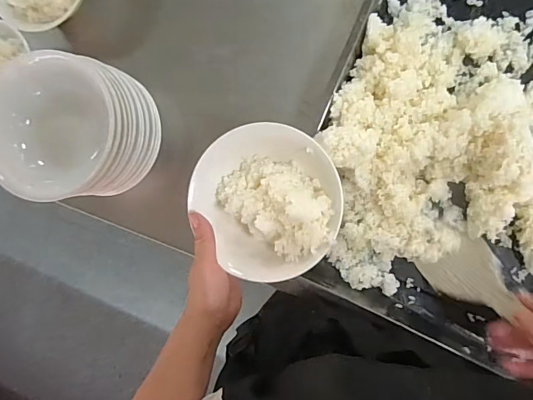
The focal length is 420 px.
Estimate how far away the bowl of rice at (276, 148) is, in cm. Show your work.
Endpoints: (267, 121), (268, 284)
True size ~ 17.9 cm
Size in the image = sqrt((268 - 267)**2 + (284 - 121)**2) = 163 px
Distance from the camera = focal length * true size / size in the image = 420 * 17.9 / 163 = 46.1 cm
